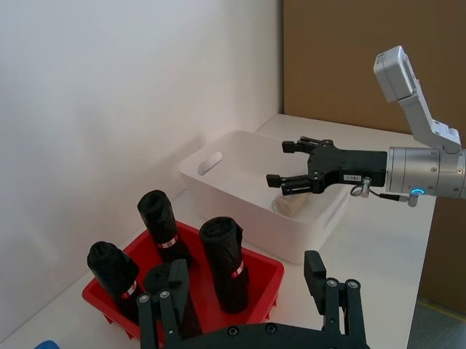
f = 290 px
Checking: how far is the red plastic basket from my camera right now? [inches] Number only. 16.7
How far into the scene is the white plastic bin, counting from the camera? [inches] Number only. 27.3
